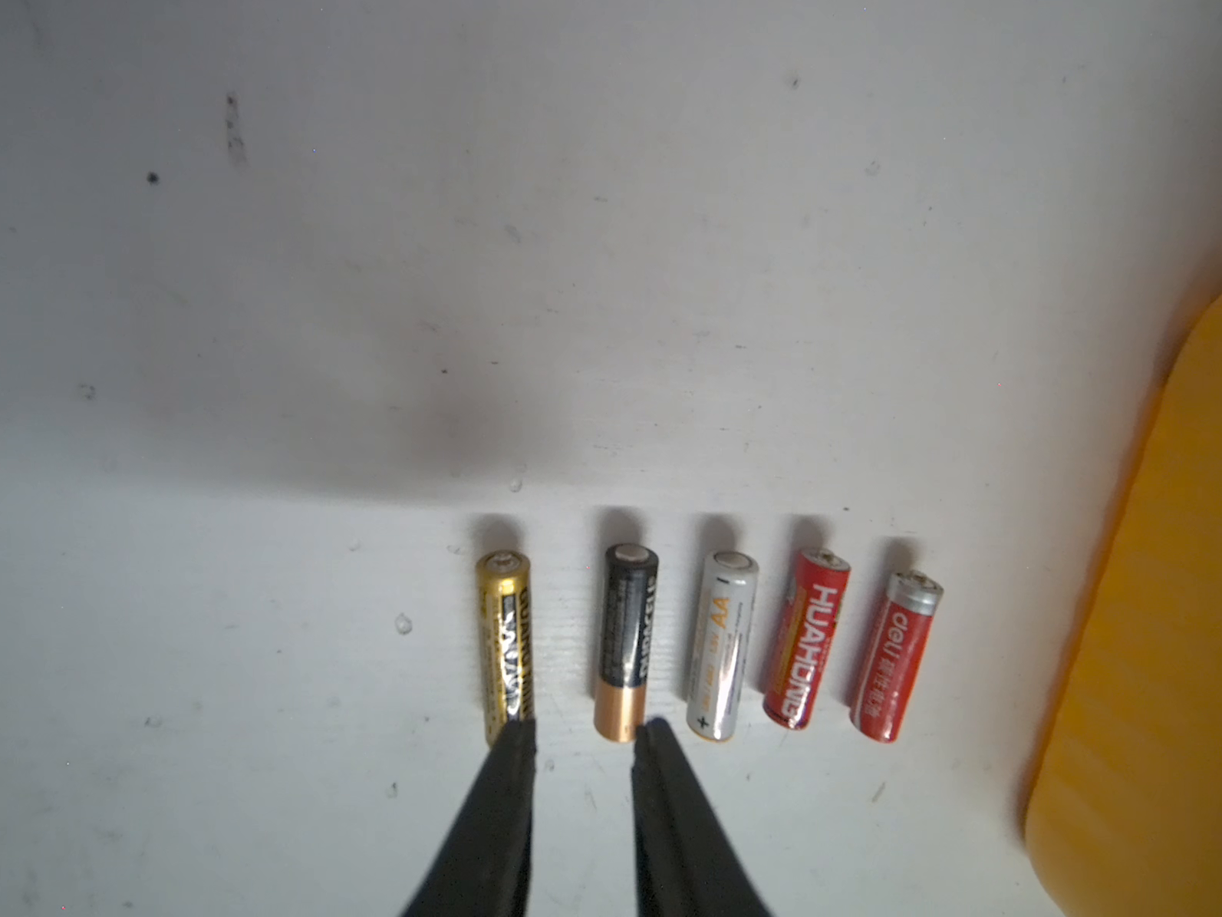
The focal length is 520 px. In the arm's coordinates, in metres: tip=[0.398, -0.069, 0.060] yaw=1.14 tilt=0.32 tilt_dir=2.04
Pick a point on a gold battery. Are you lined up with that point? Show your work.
Gold battery: pixel (501, 566)
Going straight down, the gripper lands at: (555, 610)
Gap right in the picture ≈ -0.014 m
Gap up in the picture ≈ 0.017 m
Picture right, in the arm's axes = (cos(yaw), sin(yaw)) = (cos(1.14), sin(1.14)) = (0.418, 0.909)
Picture up, in the arm's axes = (-sin(yaw), cos(yaw)) = (-0.909, 0.418)
Move = gap right · picture right + gap up · picture up = -0.014 · (0.418, 0.909) + 0.017 · (-0.909, 0.418) = (-0.021, -0.006) m
Target = tip + move = (0.398, -0.069) + (-0.021, -0.006) = (0.377, -0.075) m
Distance to move = √((-0.021)² + (-0.006)²) = 0.022 m
Lined up (within 0.02 m)? 0.022 ≥ 0.02, so no
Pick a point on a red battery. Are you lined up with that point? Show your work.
Red battery: pixel (818, 579)
Going straight down, the gripper lands at: (555, 610)
Gap right in the picture ≈ 0.069 m
Gap up in the picture ≈ 0.008 m
Picture right, in the arm's axes = (cos(yaw), sin(yaw)) = (cos(1.14), sin(1.14)) = (0.418, 0.909)
Picture up, in the arm's axes = (-sin(yaw), cos(yaw)) = (-0.909, 0.418)
Move = gap right · picture right + gap up · picture up = 0.069 · (0.418, 0.909) + 0.008 · (-0.909, 0.418) = (0.022, 0.066) m
Target = tip + move = (0.398, -0.069) + (0.022, 0.066) = (0.420, -0.003) m
Distance to move = √(0.022² + 0.066²) = 0.070 m
Lined up (within 0.02 m)? 0.070 ≥ 0.02, so no
